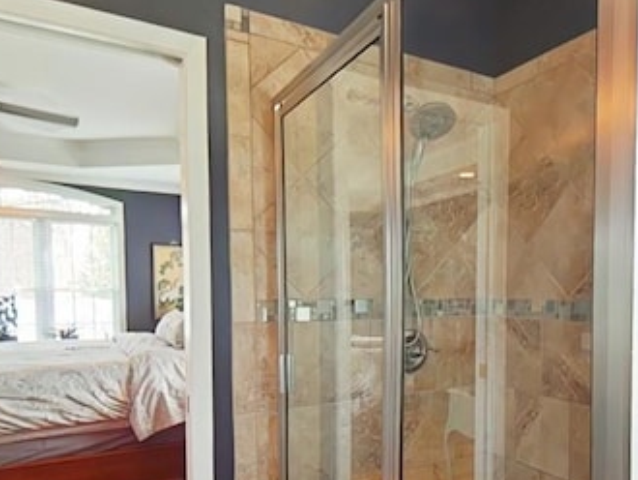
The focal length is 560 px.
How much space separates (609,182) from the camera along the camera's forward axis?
0.82m

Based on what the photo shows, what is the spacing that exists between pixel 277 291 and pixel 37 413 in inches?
83.4

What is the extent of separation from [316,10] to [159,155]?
3.95 meters

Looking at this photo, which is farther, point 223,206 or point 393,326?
point 223,206

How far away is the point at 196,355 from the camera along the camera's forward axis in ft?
6.43

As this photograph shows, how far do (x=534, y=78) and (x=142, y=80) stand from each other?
2878 mm

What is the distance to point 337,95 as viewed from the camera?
1915 mm

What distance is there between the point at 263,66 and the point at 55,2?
61cm

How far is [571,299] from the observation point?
5.20ft

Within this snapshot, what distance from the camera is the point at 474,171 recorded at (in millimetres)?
2194

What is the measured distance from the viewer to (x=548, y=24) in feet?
6.70

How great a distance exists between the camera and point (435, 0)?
2.03 metres

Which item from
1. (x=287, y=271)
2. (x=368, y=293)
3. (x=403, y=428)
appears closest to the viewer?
(x=403, y=428)

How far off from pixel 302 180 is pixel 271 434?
0.93 meters

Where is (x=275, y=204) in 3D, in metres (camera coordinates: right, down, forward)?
(-0.14, -0.12, 2.13)

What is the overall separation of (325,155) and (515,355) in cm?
103

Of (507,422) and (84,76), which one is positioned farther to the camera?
(84,76)

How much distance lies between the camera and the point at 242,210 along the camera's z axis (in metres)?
2.07

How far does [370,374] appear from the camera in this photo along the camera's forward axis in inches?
66.0

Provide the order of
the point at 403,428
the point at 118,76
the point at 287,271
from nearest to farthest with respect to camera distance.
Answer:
the point at 403,428 → the point at 287,271 → the point at 118,76

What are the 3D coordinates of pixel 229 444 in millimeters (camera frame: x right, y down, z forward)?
(-304, 720, 1980)

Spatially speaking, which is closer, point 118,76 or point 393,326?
point 393,326

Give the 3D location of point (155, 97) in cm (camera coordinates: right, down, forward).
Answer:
(-111, -98, 454)
